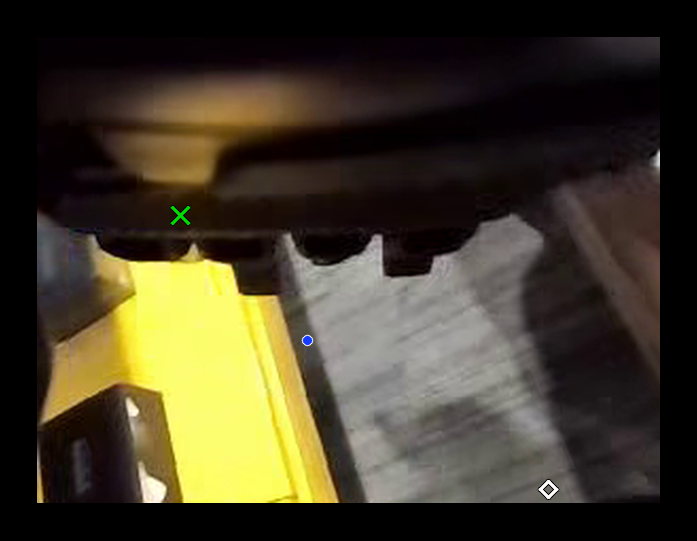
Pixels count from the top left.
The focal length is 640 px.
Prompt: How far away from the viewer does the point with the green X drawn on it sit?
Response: about 0.066 m

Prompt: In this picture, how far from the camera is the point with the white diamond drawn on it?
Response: about 0.620 m

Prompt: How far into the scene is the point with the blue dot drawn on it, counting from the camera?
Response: about 0.769 m

